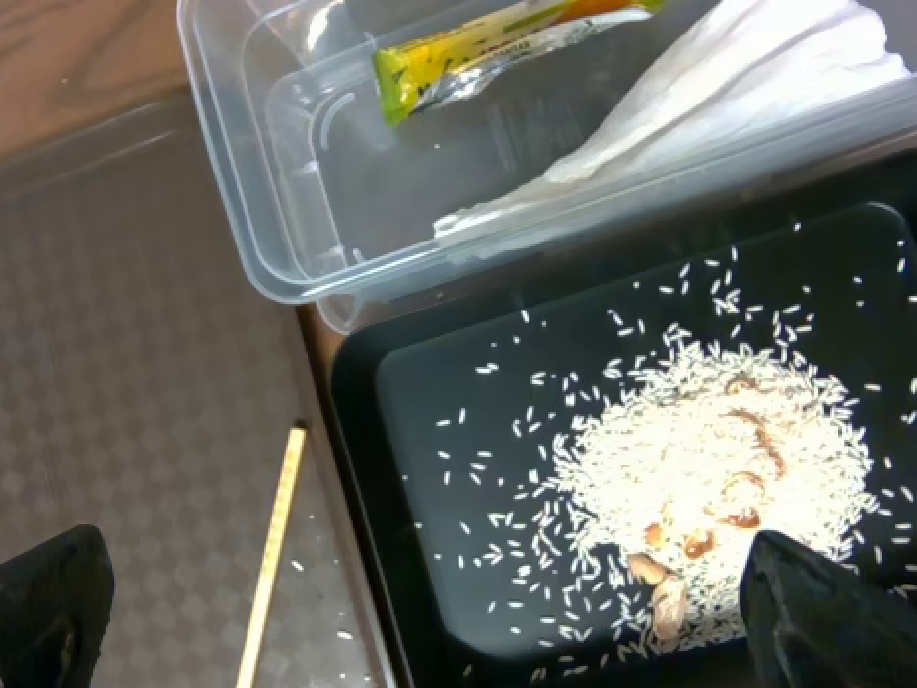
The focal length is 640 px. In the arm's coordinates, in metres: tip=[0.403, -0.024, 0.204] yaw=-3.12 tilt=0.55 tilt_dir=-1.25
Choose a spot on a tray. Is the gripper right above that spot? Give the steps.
Tray: pixel (912, 207)
Where the gripper would land: (499, 468)
Error right in the image ≈ 0.177 m
Error up in the image ≈ 0.113 m
Image right, in the arm's axes = (cos(yaw), sin(yaw)) = (cos(-3.12), sin(-3.12)) = (-1.000, -0.022)
Image up, in the arm's axes = (-sin(yaw), cos(yaw)) = (0.022, -1.000)
Move = error right × image right + error up × image up = 0.177 × (-1.000, -0.022) + 0.113 × (0.022, -1.000) = (-0.175, -0.117) m
Goal = tip + move = (0.403, -0.024) + (-0.175, -0.117) = (0.228, -0.141) m
Length of the move = √((-0.175)² + (-0.117)²) = 0.211 m
Lined up (within 0.02 m)? 0.211 ≥ 0.02, so no
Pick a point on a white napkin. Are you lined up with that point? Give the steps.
White napkin: pixel (772, 58)
Where the gripper would land: (499, 468)
Error right in the image ≈ 0.121 m
Error up in the image ≈ 0.178 m
Image right, in the arm's axes = (cos(yaw), sin(yaw)) = (cos(-3.12), sin(-3.12)) = (-1.000, -0.022)
Image up, in the arm's axes = (-sin(yaw), cos(yaw)) = (0.022, -1.000)
Move = error right × image right + error up × image up = 0.121 × (-1.000, -0.022) + 0.178 × (0.022, -1.000) = (-0.117, -0.181) m
Goal = tip + move = (0.403, -0.024) + (-0.117, -0.181) = (0.286, -0.205) m
Length of the move = √((-0.117)² + (-0.181)²) = 0.216 m
Lined up (within 0.02 m)? 0.216 ≥ 0.02, so no
